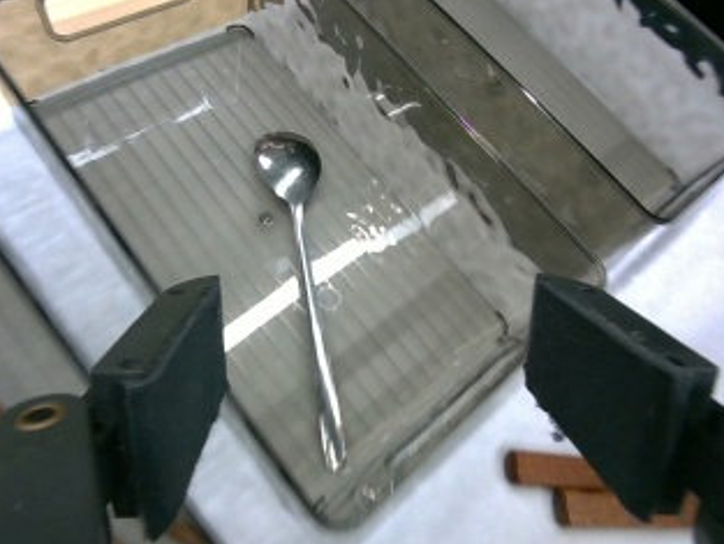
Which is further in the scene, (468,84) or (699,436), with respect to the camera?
(468,84)

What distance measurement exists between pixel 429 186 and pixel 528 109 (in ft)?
0.198

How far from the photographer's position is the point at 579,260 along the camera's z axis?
0.219 meters

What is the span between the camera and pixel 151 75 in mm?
290

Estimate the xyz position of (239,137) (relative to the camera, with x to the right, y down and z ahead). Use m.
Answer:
(-0.071, -0.078, 0.287)

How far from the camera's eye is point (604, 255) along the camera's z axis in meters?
0.263

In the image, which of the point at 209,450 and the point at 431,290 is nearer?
the point at 209,450

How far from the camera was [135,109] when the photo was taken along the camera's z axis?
0.911ft

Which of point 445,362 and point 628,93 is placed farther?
point 628,93

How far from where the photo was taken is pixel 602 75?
36.7 cm

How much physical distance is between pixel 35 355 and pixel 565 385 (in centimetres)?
21.8

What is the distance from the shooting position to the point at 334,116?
30.5cm

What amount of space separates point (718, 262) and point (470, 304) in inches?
7.31

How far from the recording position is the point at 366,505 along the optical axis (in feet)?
0.737

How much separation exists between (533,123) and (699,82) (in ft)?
0.502

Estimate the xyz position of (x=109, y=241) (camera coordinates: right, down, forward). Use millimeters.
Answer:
(-125, -15, 243)

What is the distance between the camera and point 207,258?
252 mm

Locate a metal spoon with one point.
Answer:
(304, 274)
